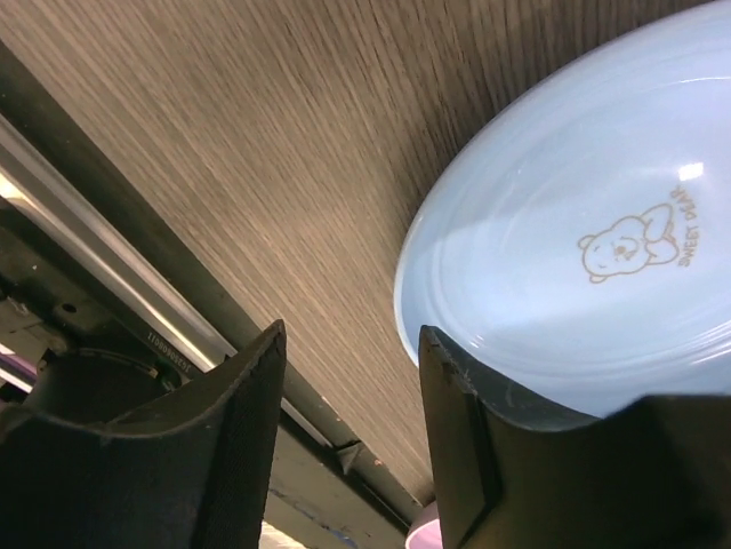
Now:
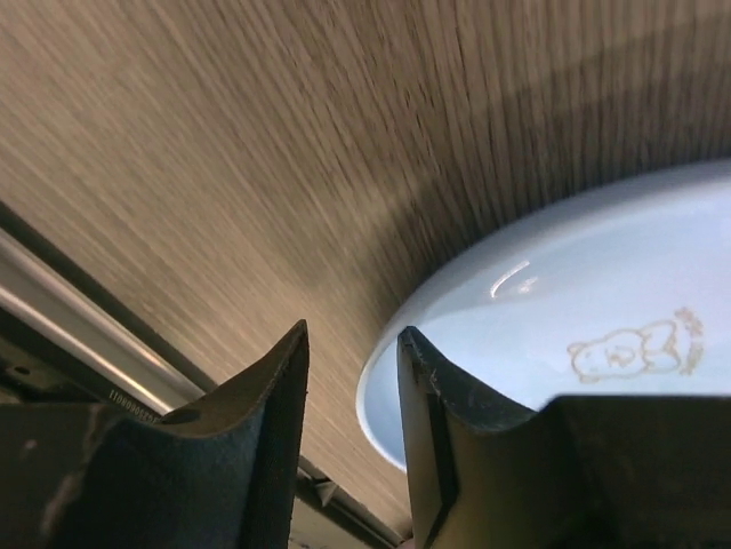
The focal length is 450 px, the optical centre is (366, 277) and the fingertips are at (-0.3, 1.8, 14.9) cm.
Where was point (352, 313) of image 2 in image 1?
[382, 220]
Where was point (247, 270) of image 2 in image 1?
[289, 179]
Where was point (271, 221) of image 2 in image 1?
[313, 122]
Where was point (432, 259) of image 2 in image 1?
[453, 148]
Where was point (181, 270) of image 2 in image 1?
[228, 184]
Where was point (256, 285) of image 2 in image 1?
[296, 195]
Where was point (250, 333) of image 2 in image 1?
[287, 253]
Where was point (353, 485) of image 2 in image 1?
[377, 440]
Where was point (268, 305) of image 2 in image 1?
[306, 218]
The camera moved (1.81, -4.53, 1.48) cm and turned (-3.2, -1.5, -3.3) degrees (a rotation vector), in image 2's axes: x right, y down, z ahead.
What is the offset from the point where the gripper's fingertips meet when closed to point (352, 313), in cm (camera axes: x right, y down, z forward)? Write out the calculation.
Match in image 1: (382, 220)
Lens distortion: small
Without the rotation = (382, 220) rotated by (3.2, 1.5, 3.3) degrees = (398, 196)
Parallax in y = 196 − 313 = -117 px
Pixels from centre = 196 − 277 = -81 px
Depth = (focal length × move down − pixels from centre × move ahead) ÷ parallax = (450 × (-4.53) − (-81) × 1.48) ÷ (-117) = (-2038.5 − (-119.88)) ÷ (-117) = -1918.62 ÷ (-117) = 16.4 cm
Right of the camera = (x − centre x) × depth ÷ focal length = (352 − 366) × 16.4 ÷ 450 = -0.5 cm
Down from the camera = (y − centre y) × depth ÷ focal length = (313 − 277) × 16.4 ÷ 450 = 1.3 cm
From the fingertips = (right, down, depth) − fingertips = (-0.5, 1.3, 16.4) − (-0.3, 1.8, 14.9) = (-0.2, -0.5, 1.5) cm
Would closing now pinch that exact spot? maybe
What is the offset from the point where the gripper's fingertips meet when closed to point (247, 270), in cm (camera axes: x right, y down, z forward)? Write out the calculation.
Match in image 1: (289, 179)
Lens distortion: small
Without the rotation = (289, 179) rotated by (3.2, 1.5, 3.3) degrees = (307, 149)
Parallax in y = 149 − 270 = -121 px
Pixels from centre = 149 − 277 = -128 px
Depth = (focal length × move down − pixels from centre × move ahead) ÷ parallax = (450 × (-4.53) − (-128) × 1.48) ÷ (-121) = (-2038.5 − (-189.44)) ÷ (-121) = -1849.06 ÷ (-121) = 15.3 cm
Right of the camera = (x − centre x) × depth ÷ focal length = (247 − 366) × 15.3 ÷ 450 = -4.0 cm
Down from the camera = (y − centre y) × depth ÷ focal length = (270 − 277) × 15.3 ÷ 450 = -0.2 cm
From the fingertips = (right, down, depth) − fingertips = (-4.0, -0.2, 15.3) − (-0.3, 1.8, 14.9) = (-3.7, -2.0, 0.4) cm
Would closing now pinch that exact spot? no
